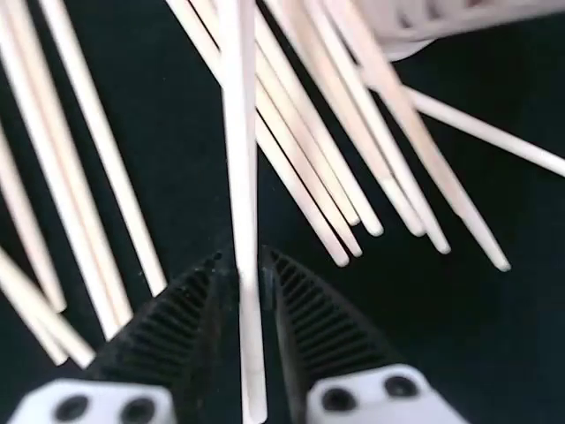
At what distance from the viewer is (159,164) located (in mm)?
142

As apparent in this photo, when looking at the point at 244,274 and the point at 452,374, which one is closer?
the point at 244,274

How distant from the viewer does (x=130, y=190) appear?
0.142 metres

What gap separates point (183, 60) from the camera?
133 millimetres

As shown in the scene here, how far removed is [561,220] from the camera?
16.6cm

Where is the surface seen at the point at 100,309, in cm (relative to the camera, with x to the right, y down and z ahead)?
(-6.7, 3.9, 15.2)

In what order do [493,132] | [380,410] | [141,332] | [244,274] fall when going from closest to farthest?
1. [380,410]
2. [141,332]
3. [244,274]
4. [493,132]

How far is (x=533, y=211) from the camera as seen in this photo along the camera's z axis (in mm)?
163

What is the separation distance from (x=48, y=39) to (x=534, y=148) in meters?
0.174

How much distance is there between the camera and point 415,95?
141 millimetres

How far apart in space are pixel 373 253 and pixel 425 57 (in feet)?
0.245

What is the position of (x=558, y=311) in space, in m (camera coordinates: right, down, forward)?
(0.126, 0.047, 0.179)

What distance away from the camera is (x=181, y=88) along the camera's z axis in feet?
0.444

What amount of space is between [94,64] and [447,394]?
0.651 feet

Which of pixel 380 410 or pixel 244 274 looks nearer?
pixel 380 410

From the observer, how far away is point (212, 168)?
144mm

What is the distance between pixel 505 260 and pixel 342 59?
0.106 metres

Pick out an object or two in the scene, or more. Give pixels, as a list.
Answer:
- basket [459, 18]
